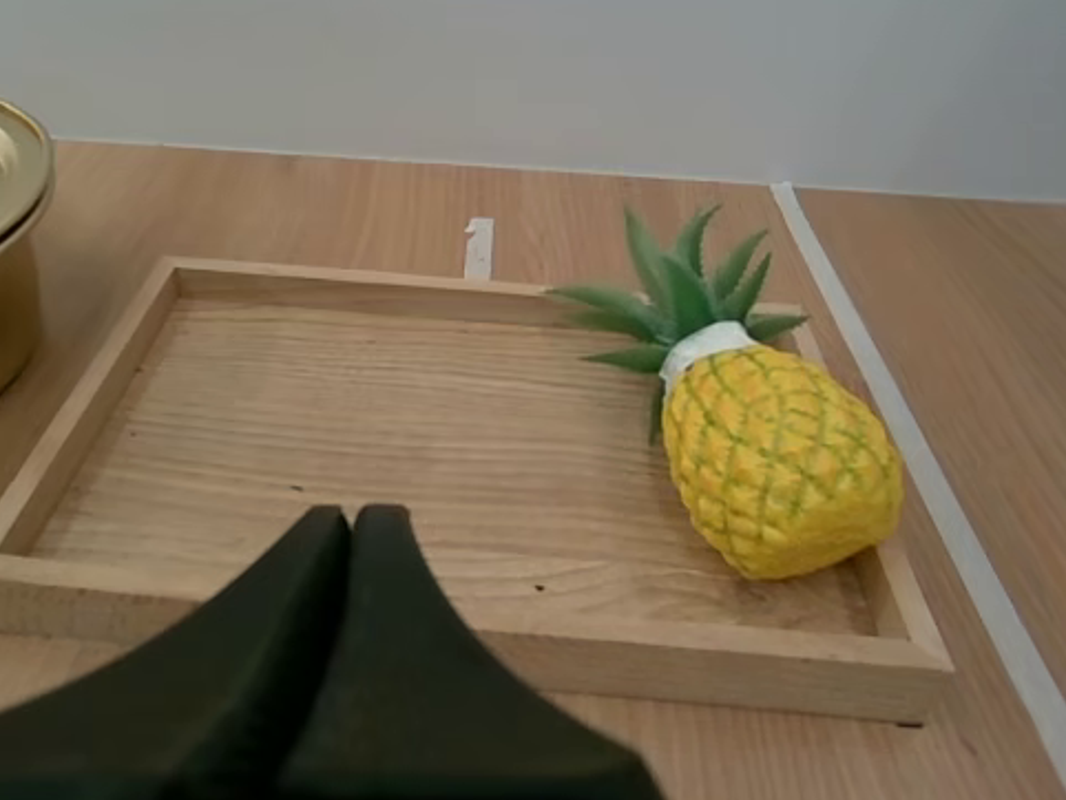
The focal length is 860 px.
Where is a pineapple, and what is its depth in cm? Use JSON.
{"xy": [788, 471], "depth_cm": 22.1}
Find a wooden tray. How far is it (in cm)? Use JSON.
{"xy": [253, 394], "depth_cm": 31.1}
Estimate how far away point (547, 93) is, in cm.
45.7
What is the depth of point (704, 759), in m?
0.217
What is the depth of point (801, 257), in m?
0.417
